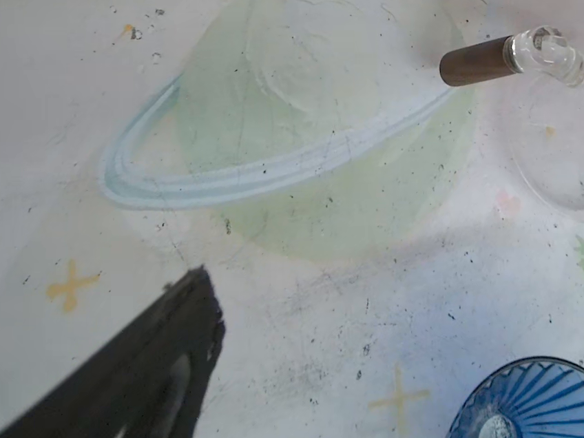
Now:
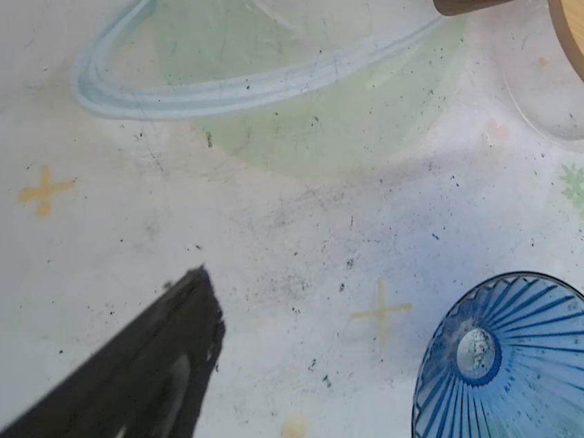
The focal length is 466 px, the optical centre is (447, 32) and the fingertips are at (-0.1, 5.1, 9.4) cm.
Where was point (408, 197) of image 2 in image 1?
[423, 276]
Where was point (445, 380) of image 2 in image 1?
out of view
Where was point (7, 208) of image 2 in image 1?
[36, 304]
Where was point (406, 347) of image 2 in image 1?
out of view
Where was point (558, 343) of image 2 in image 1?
[581, 430]
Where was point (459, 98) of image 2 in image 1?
[469, 172]
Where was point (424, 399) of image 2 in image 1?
out of view
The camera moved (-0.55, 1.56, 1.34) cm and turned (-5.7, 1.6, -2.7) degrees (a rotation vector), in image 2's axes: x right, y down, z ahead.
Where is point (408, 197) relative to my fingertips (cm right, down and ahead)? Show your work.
Match in image 1: (423, 276)
Lens distortion: small, but non-square pixels can throw off triangulation
Depth ≈ 28.0 cm
Right of the camera ≈ -2.3 cm
Down from the camera ≈ 9.3 cm
From the fingertips = (right, down, depth) - fingertips = (-2.3, 9.3, 28.0) - (-0.1, 5.1, 9.4) = (-2.2, 4.2, 18.6) cm
Between the fingers? no
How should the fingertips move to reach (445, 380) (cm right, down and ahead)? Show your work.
Match in image 1: out of view, so can't triangulate
Depth ≈ 22.7 cm
Right of the camera ≈ -0.1 cm
Down from the camera ≈ 15.9 cm
From the fingertips = (right, down, depth) - fingertips = (-0.1, 15.9, 22.7) - (-0.1, 5.1, 9.4) = (0.0, 10.8, 13.3) cm
Between the fingers? no
